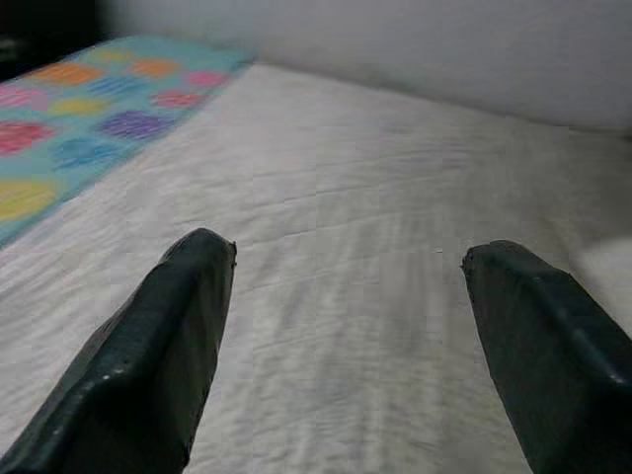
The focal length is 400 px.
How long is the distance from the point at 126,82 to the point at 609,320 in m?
1.199

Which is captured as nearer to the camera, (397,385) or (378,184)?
(397,385)

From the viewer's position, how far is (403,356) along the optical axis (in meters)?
0.512

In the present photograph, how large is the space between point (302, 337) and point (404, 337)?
136 millimetres

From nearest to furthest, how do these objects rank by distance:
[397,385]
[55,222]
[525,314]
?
[525,314] < [397,385] < [55,222]

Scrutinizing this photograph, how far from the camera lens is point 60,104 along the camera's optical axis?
3.018 ft

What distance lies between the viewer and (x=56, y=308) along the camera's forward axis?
0.506 metres

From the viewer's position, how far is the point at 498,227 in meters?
0.758

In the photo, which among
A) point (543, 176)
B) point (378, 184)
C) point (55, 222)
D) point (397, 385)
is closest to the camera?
point (397, 385)

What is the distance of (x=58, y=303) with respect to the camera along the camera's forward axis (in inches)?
20.18

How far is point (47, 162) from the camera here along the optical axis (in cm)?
74.5

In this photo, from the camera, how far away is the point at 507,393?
83mm

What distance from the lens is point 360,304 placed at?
570 mm

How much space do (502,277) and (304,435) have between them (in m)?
0.396

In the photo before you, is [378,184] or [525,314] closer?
[525,314]

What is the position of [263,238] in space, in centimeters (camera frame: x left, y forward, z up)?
(8.6, 65.3, -0.5)

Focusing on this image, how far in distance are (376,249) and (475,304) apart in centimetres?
56.6

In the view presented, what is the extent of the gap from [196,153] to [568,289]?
0.834m

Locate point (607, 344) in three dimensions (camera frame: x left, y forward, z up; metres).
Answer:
(-0.044, 0.061, -0.016)

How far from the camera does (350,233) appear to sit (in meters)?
0.687

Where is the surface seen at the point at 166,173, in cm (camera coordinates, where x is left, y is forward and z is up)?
(28.5, 76.6, 11.8)

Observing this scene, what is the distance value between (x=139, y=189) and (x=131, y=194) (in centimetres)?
1.8

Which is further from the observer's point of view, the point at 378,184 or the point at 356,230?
the point at 378,184
